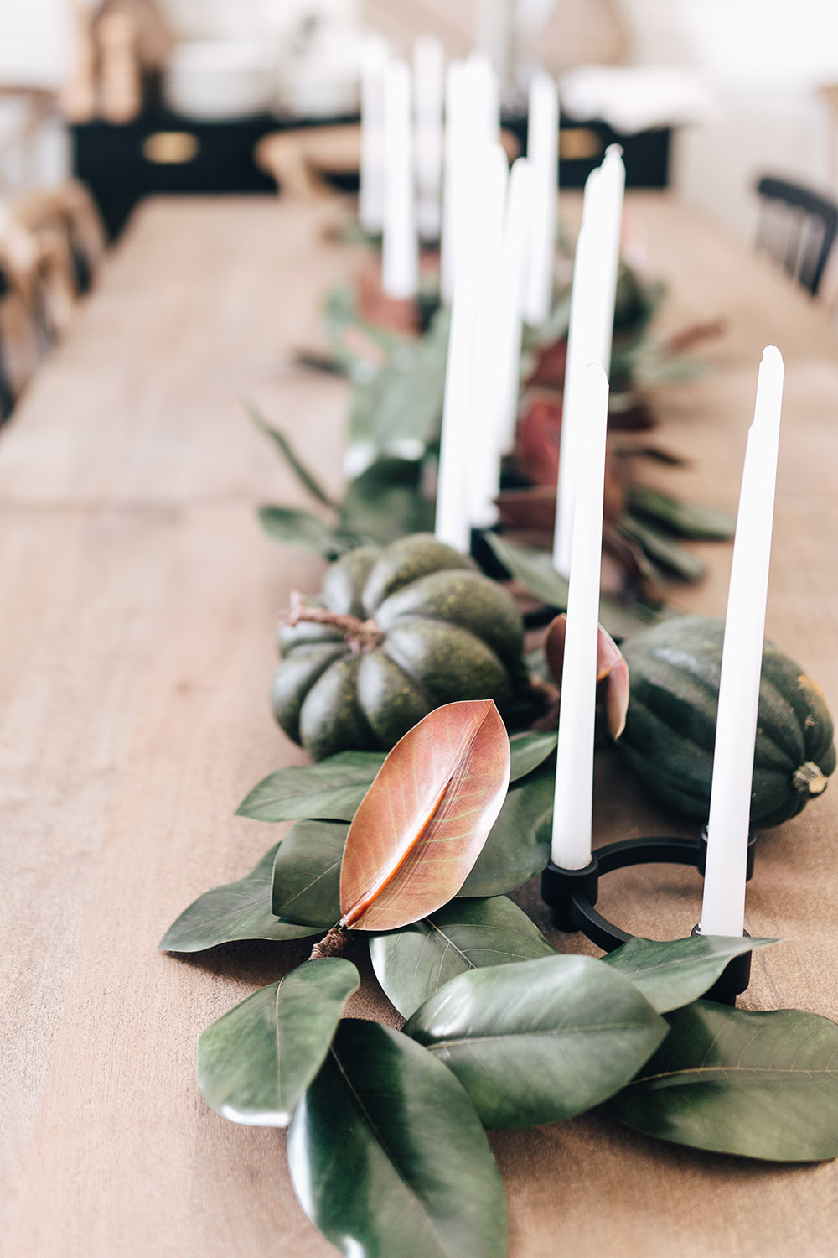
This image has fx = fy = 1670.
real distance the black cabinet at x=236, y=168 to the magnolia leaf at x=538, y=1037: 335.6 centimeters
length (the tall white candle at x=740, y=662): 22.8 centimeters
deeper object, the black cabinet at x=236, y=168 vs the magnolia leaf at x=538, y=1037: the black cabinet
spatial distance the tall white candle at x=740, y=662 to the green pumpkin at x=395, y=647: 22.8 centimeters
